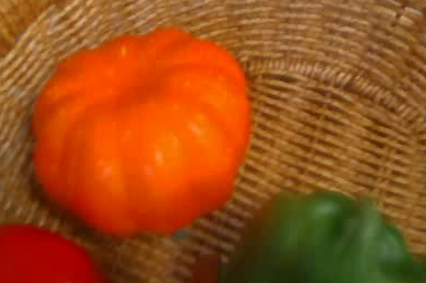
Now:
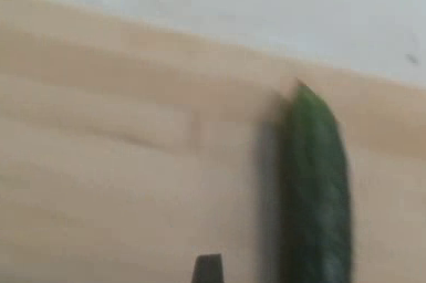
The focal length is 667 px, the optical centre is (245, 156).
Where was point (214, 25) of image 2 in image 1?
out of view
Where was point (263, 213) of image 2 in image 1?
out of view
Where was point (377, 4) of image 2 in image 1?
out of view
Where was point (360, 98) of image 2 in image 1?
out of view
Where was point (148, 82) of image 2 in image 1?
out of view
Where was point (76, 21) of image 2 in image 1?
out of view
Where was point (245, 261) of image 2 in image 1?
out of view
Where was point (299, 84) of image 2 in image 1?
out of view
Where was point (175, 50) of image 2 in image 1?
out of view
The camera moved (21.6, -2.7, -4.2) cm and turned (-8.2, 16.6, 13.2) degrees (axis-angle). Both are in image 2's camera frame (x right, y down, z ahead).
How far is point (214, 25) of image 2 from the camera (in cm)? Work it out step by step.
Match in image 1: out of view, so can't triangulate
Estimated depth ≈ 40.0 cm
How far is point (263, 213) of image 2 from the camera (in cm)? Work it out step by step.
Match in image 1: out of view, so can't triangulate
Estimated depth ≈ 37.5 cm
